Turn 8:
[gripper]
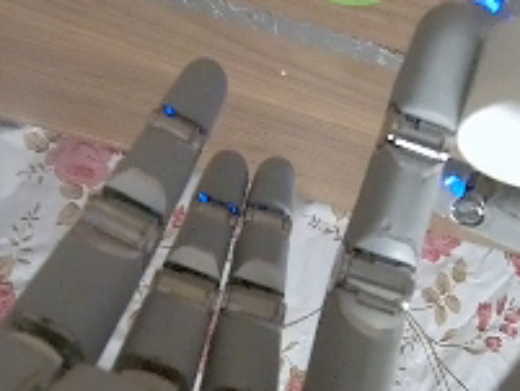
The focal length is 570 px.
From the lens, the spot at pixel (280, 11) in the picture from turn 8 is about 13.3 in away.
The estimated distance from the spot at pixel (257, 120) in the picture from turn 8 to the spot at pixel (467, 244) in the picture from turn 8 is 11.5 in.
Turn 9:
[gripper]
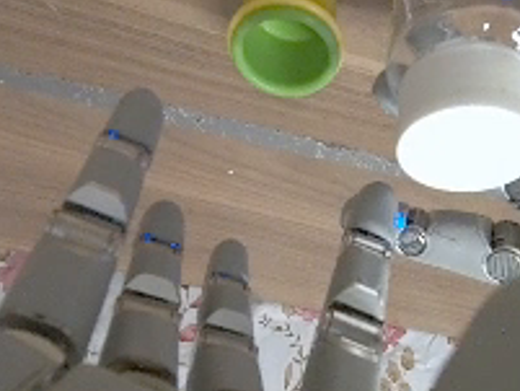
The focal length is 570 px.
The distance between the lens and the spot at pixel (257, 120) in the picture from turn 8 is 18.3 in.
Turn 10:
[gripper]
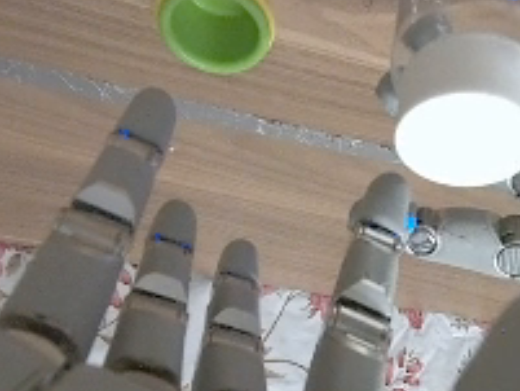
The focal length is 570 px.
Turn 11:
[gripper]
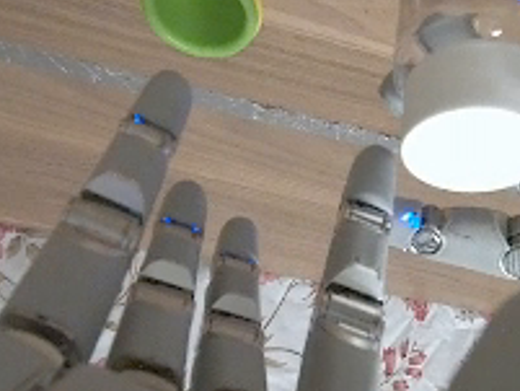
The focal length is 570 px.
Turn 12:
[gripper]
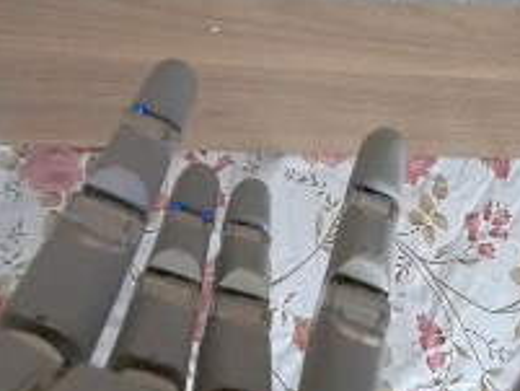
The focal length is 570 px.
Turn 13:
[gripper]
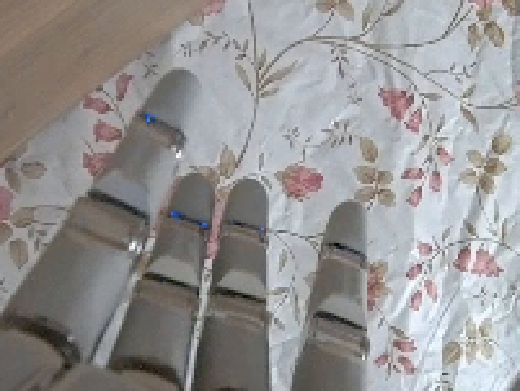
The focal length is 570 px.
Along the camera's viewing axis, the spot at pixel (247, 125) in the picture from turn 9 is 14.8 in out.
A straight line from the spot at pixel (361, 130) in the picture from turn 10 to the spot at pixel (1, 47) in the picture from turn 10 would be 8.6 in long.
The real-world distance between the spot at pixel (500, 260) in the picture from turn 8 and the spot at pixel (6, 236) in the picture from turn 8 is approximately 20.1 in.
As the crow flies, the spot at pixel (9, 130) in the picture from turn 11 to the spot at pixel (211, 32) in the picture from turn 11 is 8.6 in.
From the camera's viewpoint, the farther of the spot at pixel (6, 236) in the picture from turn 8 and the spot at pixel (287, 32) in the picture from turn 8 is the spot at pixel (6, 236) in the picture from turn 8.
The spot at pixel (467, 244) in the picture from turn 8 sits 24.1 in from the camera.
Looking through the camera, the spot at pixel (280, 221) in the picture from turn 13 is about 23.1 in away.
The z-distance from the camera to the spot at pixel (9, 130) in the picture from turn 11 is 16.8 in.
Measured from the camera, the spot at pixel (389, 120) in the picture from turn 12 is 21.2 in away.
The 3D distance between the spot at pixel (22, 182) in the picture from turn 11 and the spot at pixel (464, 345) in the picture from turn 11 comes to 19.5 in.
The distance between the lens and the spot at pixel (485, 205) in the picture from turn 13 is 23.8 in.
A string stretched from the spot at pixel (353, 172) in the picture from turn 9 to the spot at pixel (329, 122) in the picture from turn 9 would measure 2.0 in.
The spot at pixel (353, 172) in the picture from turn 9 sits 15.8 in from the camera.
